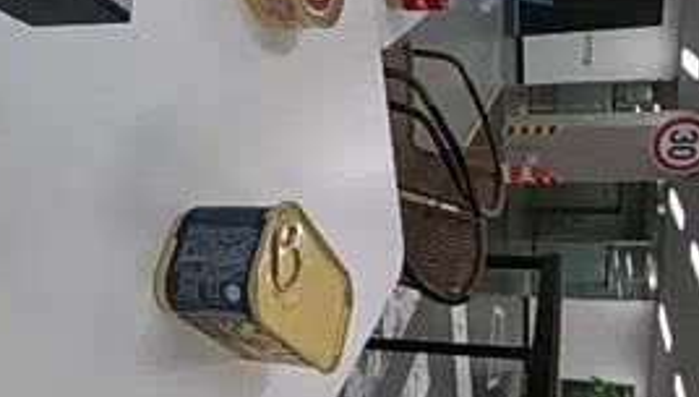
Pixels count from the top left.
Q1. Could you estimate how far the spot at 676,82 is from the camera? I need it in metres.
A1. 7.431 m

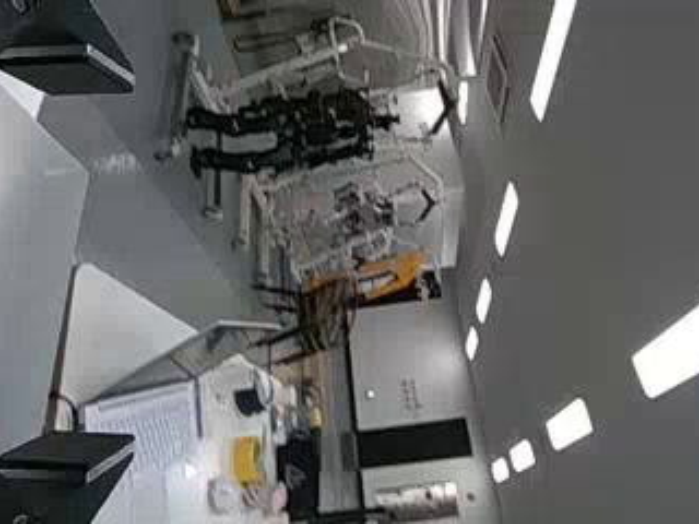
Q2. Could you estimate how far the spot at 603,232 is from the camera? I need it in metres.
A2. 3.238 m

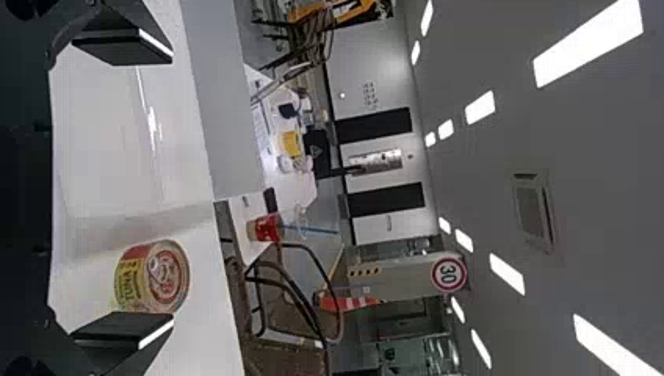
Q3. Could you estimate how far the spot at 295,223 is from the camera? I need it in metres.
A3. 0.958 m

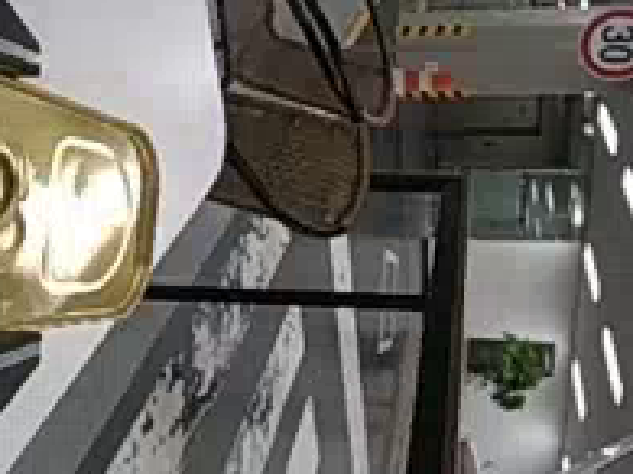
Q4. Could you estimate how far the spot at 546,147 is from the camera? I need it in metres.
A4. 9.077 m

